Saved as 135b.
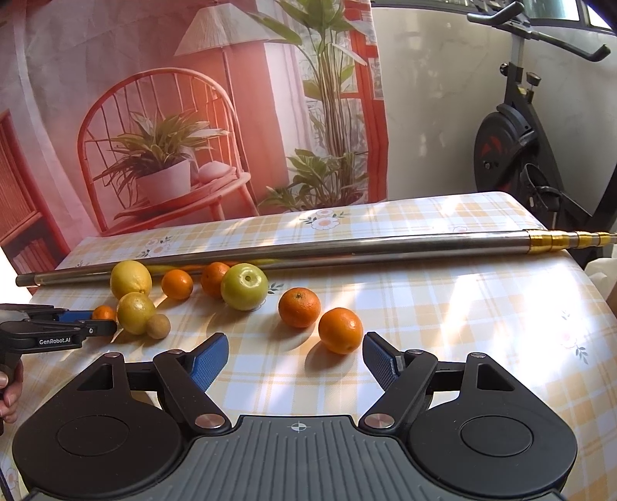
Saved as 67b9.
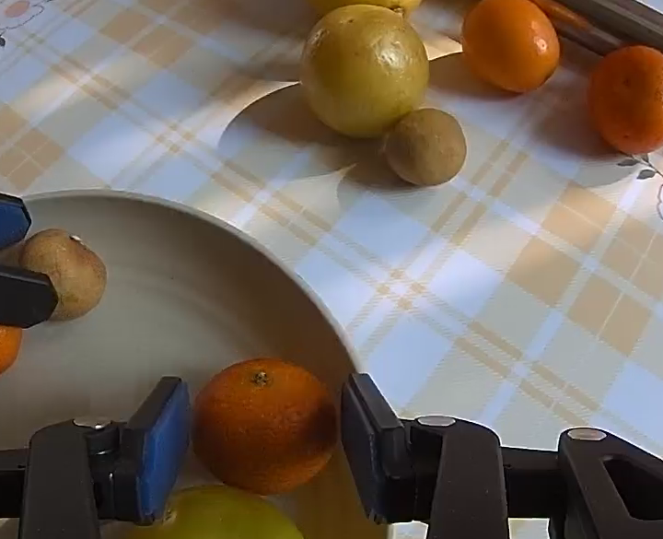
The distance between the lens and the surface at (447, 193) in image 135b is 50.5 inches.
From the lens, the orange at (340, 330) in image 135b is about 8.5 inches away.
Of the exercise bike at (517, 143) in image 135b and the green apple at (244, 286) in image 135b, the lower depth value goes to the green apple.
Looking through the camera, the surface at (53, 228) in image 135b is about 20.9 inches away.
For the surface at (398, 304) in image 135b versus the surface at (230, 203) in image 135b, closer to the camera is the surface at (398, 304) in image 135b.
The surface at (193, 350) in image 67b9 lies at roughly 8.1 inches from the camera.
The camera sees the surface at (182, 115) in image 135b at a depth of 22.5 inches.
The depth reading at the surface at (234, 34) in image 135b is 20.0 inches.
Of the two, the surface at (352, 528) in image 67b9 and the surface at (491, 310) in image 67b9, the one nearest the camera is the surface at (352, 528) in image 67b9.
